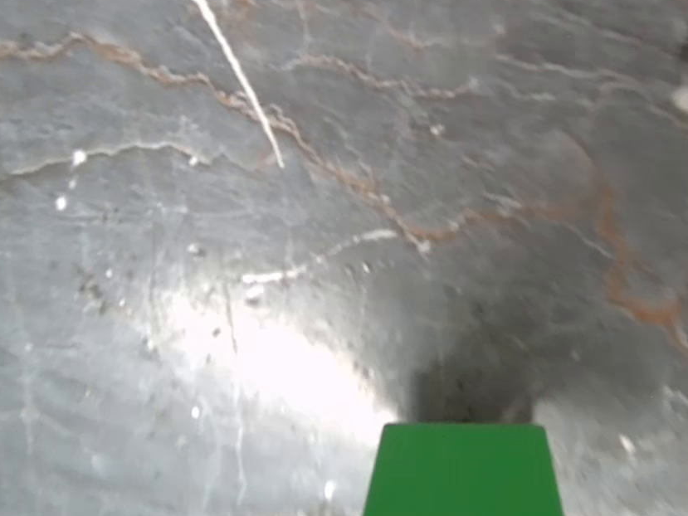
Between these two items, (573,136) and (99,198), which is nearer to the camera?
(573,136)

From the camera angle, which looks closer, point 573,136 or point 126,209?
point 573,136

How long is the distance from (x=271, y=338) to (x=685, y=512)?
0.097m

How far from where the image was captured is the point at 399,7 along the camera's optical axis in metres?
0.098

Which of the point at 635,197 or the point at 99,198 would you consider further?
the point at 99,198

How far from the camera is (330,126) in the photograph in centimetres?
10.7

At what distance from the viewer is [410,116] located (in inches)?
4.06

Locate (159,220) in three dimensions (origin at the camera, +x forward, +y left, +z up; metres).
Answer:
(0.120, 0.034, 0.007)

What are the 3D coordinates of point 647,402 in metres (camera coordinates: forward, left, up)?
(0.108, -0.064, -0.029)

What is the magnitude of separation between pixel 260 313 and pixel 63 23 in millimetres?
61

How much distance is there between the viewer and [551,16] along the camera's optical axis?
0.303ft

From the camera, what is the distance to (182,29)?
10.9 cm

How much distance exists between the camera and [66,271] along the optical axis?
0.421 ft

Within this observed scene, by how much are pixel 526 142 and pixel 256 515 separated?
9.8cm

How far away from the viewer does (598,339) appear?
0.349ft

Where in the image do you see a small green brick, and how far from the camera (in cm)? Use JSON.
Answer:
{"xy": [465, 483], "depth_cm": 9.3}

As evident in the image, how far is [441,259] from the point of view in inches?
4.31
